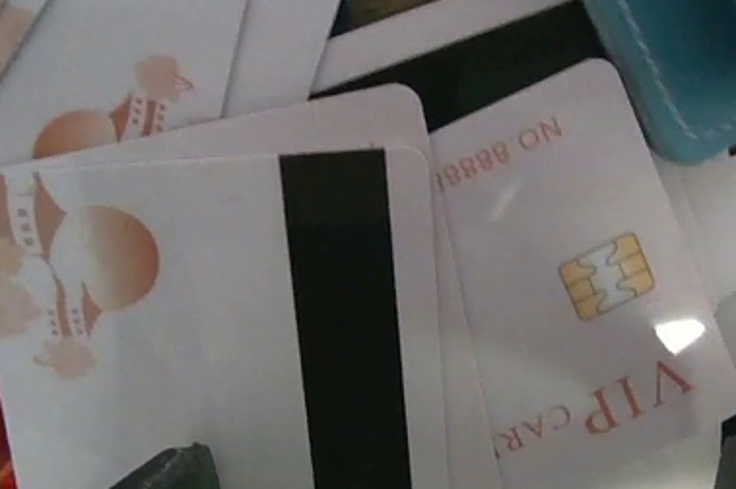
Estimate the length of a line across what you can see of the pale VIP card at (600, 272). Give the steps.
Real size ≈ 3.3 cm
Edge pixels: (471, 320), (682, 242)
Apparent size = √((682 − 471)² + (320 − 242)²) = 225 px
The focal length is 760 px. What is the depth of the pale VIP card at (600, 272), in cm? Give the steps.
Distance from the camera = focal length × real size / apparent size = 760 × 3.3 / 225 = 11.1 cm
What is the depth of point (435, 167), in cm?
9.8
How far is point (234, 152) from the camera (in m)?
0.093
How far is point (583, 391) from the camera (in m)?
0.108
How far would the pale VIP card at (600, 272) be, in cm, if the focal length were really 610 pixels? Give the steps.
Distance from the camera = focal length × real size / apparent size = 610 × 3.3 / 225 = 8.9 cm
